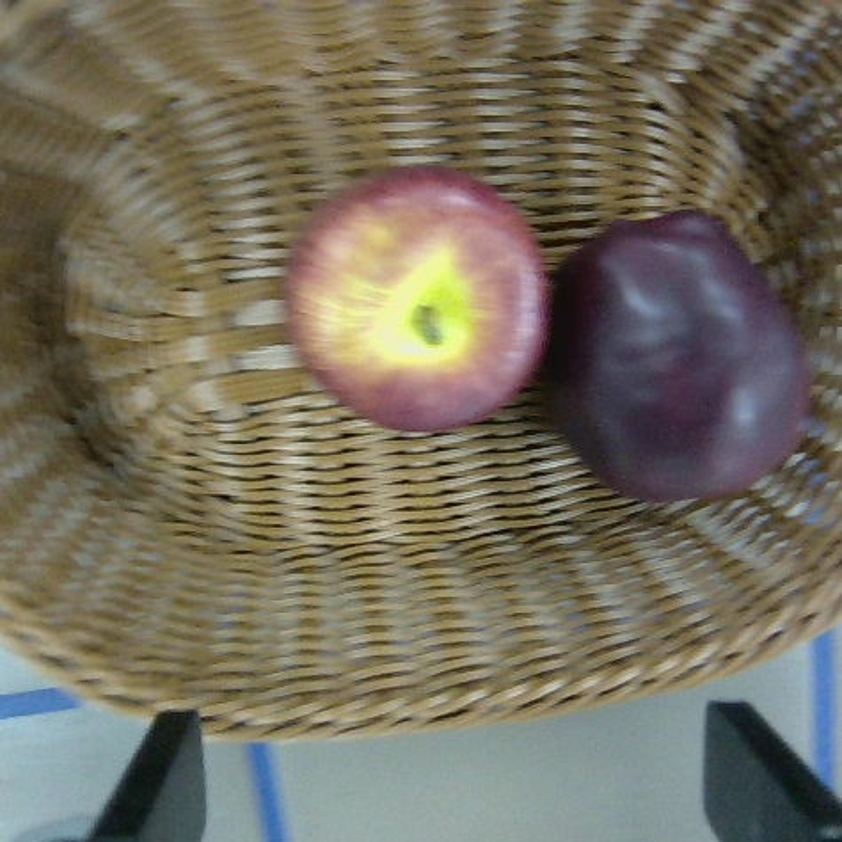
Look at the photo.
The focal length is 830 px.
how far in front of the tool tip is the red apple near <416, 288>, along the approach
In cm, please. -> 6.8 cm.
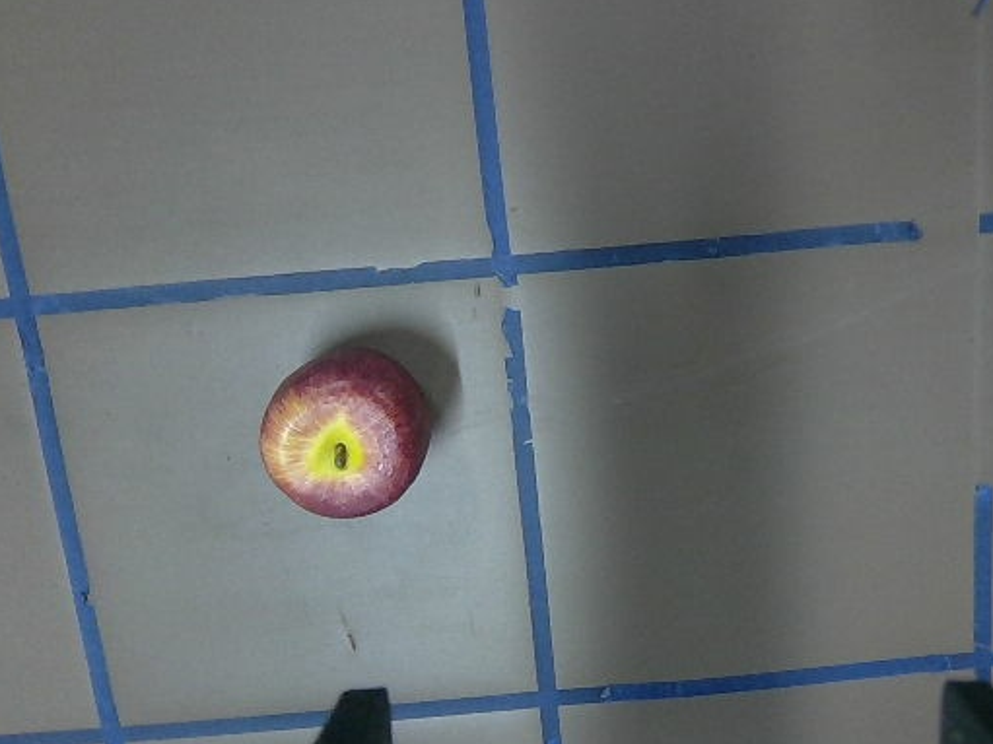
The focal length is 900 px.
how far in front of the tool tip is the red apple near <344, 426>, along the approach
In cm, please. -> 23.6 cm.
